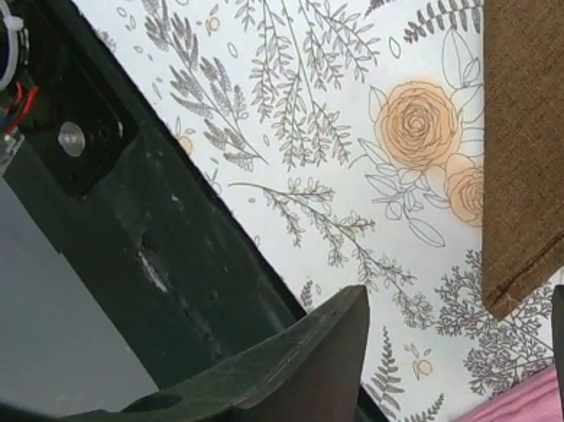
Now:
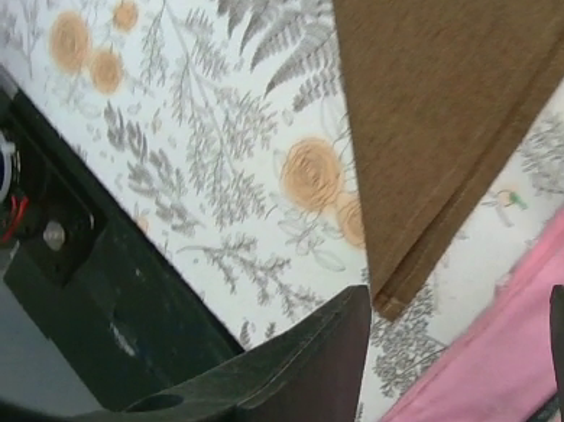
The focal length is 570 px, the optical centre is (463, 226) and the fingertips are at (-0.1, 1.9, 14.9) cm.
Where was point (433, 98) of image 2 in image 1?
out of view
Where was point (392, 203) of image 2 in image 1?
[530, 185]
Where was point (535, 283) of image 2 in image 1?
out of view
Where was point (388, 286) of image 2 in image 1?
[506, 281]
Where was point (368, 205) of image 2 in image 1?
[497, 183]
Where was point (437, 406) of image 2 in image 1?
out of view
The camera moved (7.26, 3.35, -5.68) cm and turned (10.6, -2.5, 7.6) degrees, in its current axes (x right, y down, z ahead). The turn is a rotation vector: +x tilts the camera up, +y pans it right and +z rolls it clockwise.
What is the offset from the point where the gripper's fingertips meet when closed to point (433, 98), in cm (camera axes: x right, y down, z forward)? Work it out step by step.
Match in image 1: out of view, so can't triangulate
Depth ~ 28.2 cm
Right of the camera = (x - centre x) * depth / focal length = (433 - 463) * 28.2 / 570 = -1.5 cm
Down from the camera = (y - centre y) * depth / focal length = (98 - 226) * 28.2 / 570 = -6.3 cm
Offset = (right, down, depth) - fingertips = (-1.5, -6.3, 28.2) - (-0.1, 1.9, 14.9) = (-1.4, -8.2, 13.3) cm
Between the fingers? no
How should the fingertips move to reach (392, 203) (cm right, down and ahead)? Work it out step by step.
Match in image 1: (530, 185)
Lens distortion: small
Without the rotation = (530, 185) rotated by (-10.6, 2.5, -7.6) degrees = (557, 280)
Shift in x = 557 - 392 = 165 px
Pixels from centre = 557 - 463 = 94 px
Depth = (focal length * move right - pixels from centre * move ahead) / shift = (570 * 7.26 - 94 * (-5.68)) / 165 = (4138.2 - (-533.92)) / 165 = 4672.12 / 165 = 28.3 cm
Right of the camera = (x - centre x) * depth / focal length = (392 - 463) * 28.3 / 570 = -3.5 cm
Down from the camera = (y - centre y) * depth / focal length = (203 - 226) * 28.3 / 570 = -1.1 cm
Offset = (right, down, depth) - fingertips = (-3.5, -1.1, 28.3) - (-0.1, 1.9, 14.9) = (-3.4, -3.0, 13.4) cm
Between the fingers? no
